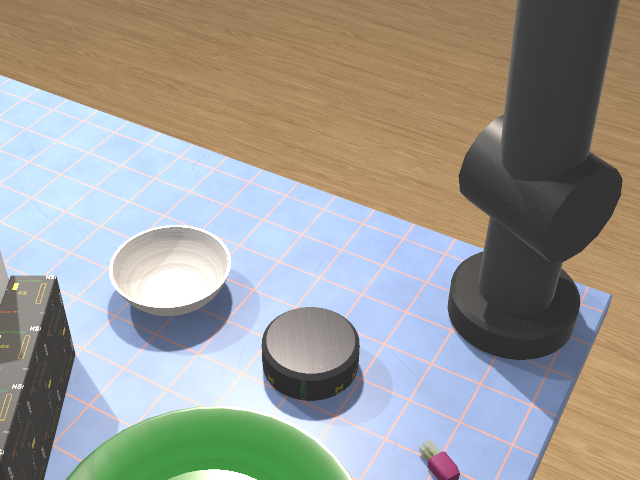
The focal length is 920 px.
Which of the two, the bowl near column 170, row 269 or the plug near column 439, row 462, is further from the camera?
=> The bowl sits farther back.
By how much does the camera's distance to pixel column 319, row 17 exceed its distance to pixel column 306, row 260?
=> Depth difference is 87.9 inches.
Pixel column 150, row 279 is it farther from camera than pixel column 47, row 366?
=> Yes
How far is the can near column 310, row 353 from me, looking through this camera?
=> That's 30.7 inches.
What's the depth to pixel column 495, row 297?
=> Depth: 32.1 inches.
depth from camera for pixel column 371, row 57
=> It's roughly 116.4 inches from the lens.
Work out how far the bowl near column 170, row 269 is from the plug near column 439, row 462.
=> About 13.0 inches, straight-line.
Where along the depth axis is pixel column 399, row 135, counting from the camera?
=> Around 103.8 inches.
